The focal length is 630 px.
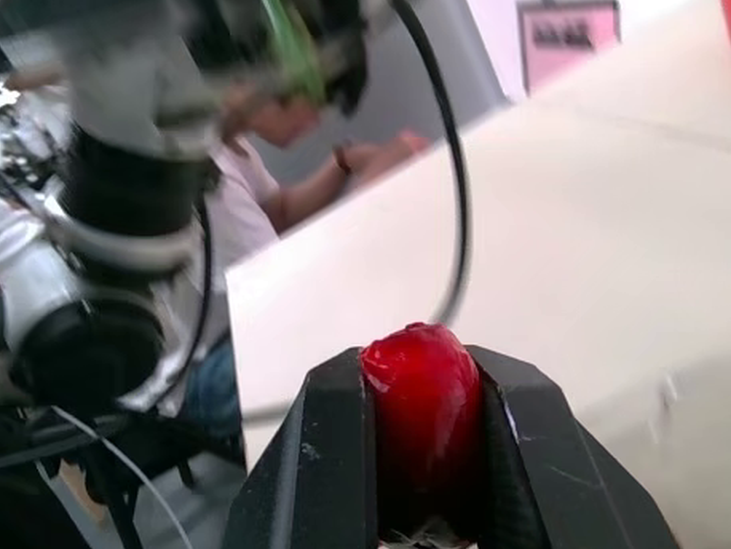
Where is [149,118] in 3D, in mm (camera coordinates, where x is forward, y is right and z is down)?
(234, -80, -57)

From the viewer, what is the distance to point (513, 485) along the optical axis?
0.065 meters

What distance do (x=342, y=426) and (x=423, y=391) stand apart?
0.013 meters

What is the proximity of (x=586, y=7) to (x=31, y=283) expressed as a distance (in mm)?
903

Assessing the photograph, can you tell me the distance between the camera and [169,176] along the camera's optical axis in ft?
0.835

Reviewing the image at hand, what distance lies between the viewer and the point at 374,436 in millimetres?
69

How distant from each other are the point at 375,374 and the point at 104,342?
0.223 meters

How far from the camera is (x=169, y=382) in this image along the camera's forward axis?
0.368m

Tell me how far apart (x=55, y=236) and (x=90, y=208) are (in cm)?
2.4

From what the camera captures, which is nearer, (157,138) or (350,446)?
(350,446)

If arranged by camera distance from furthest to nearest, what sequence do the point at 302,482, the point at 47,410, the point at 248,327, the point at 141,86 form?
the point at 248,327
the point at 47,410
the point at 141,86
the point at 302,482

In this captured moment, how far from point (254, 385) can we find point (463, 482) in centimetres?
40.7

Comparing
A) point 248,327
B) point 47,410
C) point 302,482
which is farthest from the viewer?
point 248,327

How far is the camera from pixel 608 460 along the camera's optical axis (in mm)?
66

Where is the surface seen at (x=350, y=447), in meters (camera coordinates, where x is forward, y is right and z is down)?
(0.065, -0.002, 0.018)

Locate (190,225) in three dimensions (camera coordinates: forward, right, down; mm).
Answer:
(274, -77, -21)

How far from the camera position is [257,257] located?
722 millimetres

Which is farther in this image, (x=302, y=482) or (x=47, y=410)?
(x=47, y=410)

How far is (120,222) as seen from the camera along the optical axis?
0.257 metres

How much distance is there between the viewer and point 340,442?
6.6 cm

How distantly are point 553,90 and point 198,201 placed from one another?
54.3 cm

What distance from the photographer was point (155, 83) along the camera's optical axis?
223 millimetres

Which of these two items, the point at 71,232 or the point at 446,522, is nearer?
the point at 446,522
